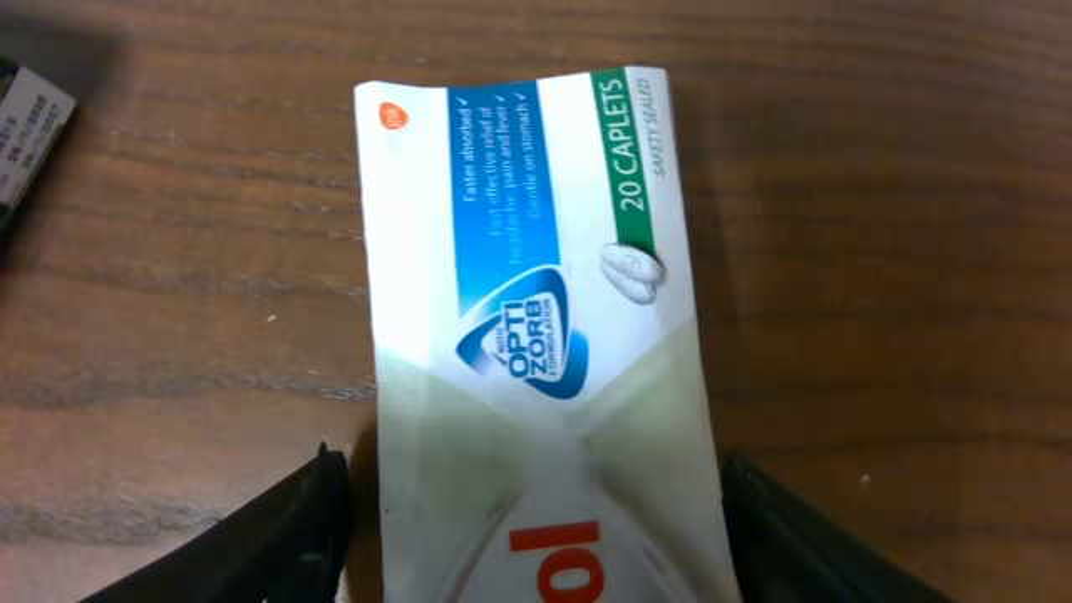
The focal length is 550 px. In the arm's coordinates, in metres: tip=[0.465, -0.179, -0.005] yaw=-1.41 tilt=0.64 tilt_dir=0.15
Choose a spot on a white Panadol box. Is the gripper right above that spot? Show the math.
White Panadol box: pixel (553, 494)
Going straight down, the gripper lands at: (530, 498)
Gap right in the image ~ 0.004 m
Gap up in the image ~ 0.003 m
Image right, in the arm's axes = (cos(yaw), sin(yaw)) = (cos(-1.41), sin(-1.41)) = (0.160, -0.987)
Image up, in the arm's axes = (-sin(yaw), cos(yaw)) = (0.987, 0.160)
Move = gap right * image right + gap up * image up = 0.004 * (0.160, -0.987) + 0.003 * (0.987, 0.160) = (0.004, -0.003) m
Goal = tip + move = (0.465, -0.179) + (0.004, -0.003) = (0.469, -0.182) m
Length of the move = sqrt(0.004**2 + (-0.003)**2) = 0.005 m
Lined up (within 0.02 m)? 0.005 < 0.02, so yes
